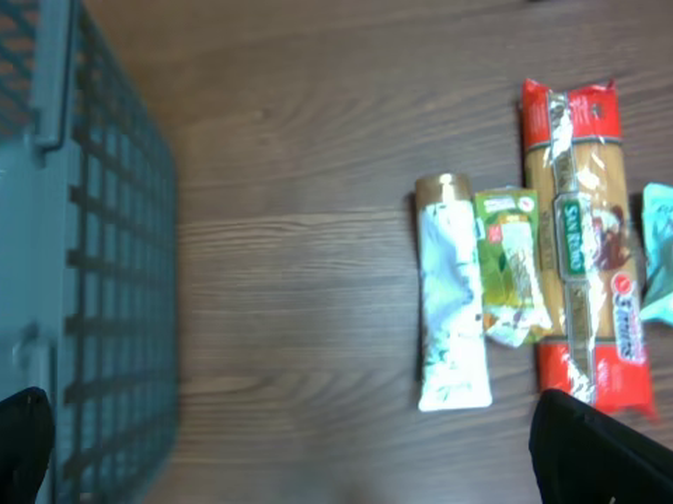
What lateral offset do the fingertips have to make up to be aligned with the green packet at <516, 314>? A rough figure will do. 20 cm right
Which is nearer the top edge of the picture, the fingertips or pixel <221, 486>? the fingertips
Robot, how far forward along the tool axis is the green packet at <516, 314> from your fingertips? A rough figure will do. ~26 cm
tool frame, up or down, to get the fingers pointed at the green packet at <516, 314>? down
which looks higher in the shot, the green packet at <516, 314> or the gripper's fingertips the green packet at <516, 314>
